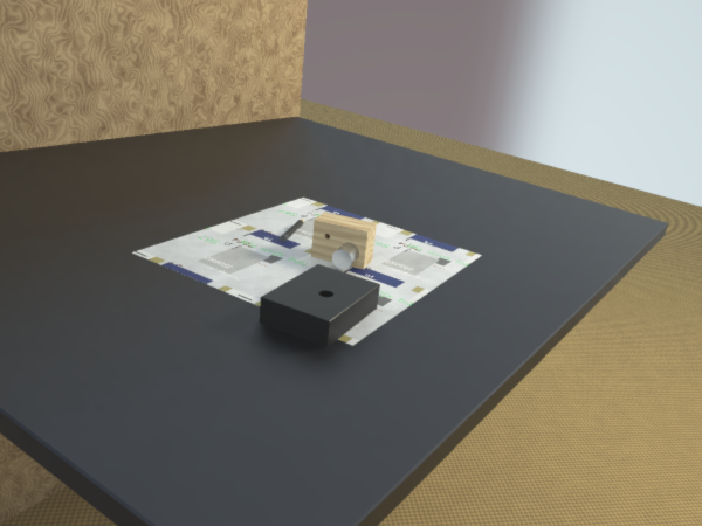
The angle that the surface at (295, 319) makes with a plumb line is 0 degrees.
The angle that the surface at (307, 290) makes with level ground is 0 degrees.
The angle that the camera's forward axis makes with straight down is 67 degrees.
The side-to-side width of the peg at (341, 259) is 0.03 m.
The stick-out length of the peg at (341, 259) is 0.03 m.
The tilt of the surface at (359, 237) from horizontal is 89 degrees.
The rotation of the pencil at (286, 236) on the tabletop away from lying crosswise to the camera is 75 degrees.
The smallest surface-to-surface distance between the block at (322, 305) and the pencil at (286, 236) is 0.15 m.
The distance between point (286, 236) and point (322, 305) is 0.27 m.
